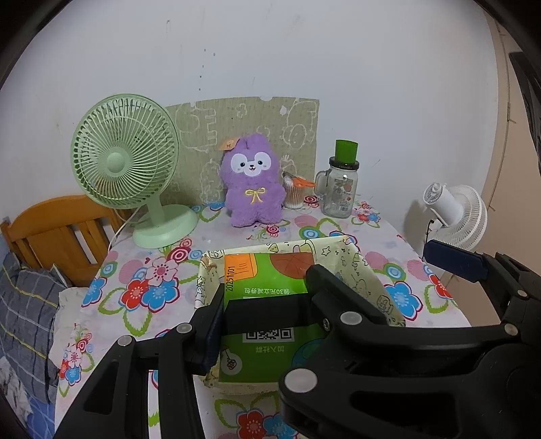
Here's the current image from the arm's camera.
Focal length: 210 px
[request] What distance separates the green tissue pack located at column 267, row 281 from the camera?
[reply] 10.4 cm.
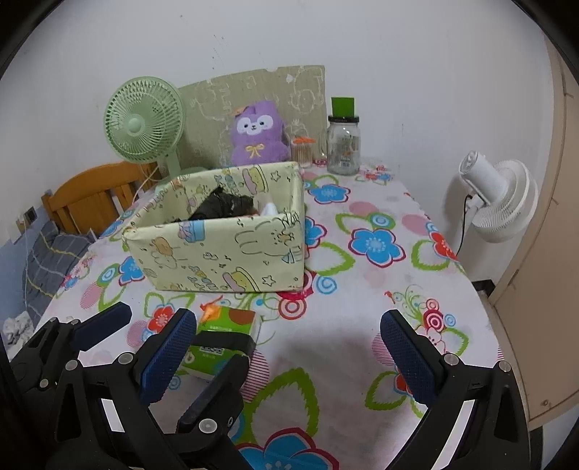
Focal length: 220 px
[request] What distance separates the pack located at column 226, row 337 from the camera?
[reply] 18.0 cm.
